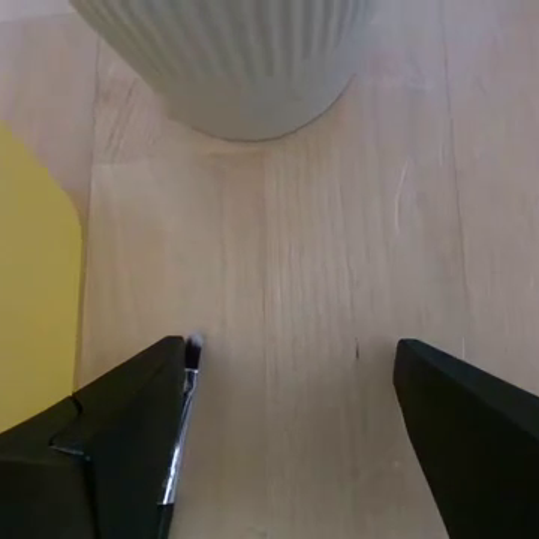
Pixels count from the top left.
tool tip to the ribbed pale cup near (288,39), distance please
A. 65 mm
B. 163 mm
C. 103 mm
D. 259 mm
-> A.
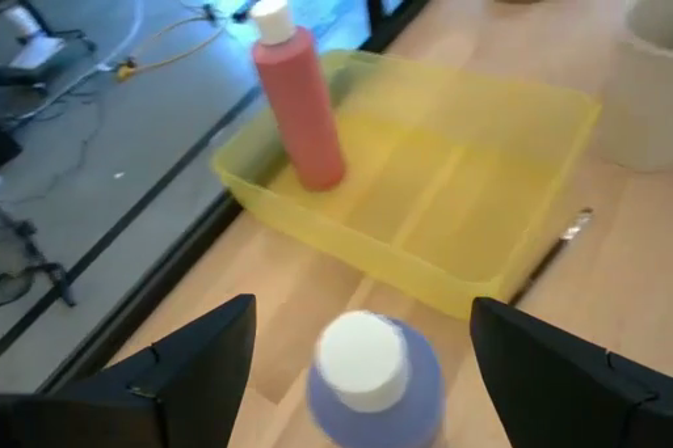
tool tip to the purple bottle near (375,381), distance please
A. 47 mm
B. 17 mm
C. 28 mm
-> C.
